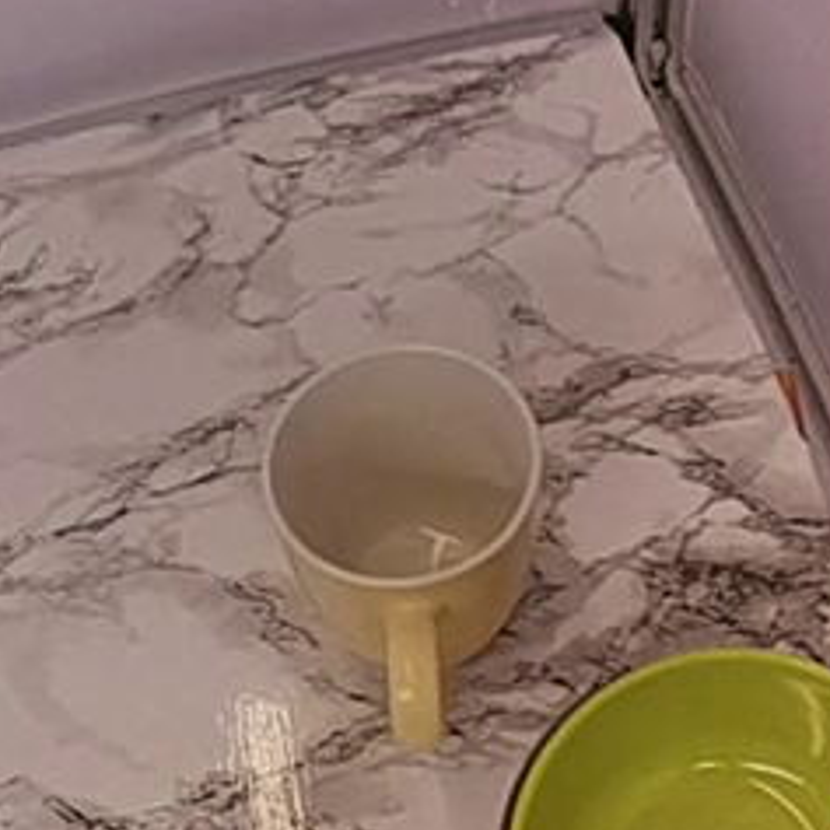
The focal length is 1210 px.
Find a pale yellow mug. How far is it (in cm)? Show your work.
Pixel: (404, 450)
Edges: (333, 365), (498, 629)
Apparent size = √((498 − 333)² + (629 − 365)²) = 311 px
True size ≈ 9.5 cm
Distance = focal length × true size / apparent size = 1210 × 9.5 / 311 = 37.0 cm
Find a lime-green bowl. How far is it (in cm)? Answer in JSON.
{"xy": [677, 814], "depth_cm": 30.3}
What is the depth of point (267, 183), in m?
0.559
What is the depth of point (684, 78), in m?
0.599
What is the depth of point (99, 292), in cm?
53.4
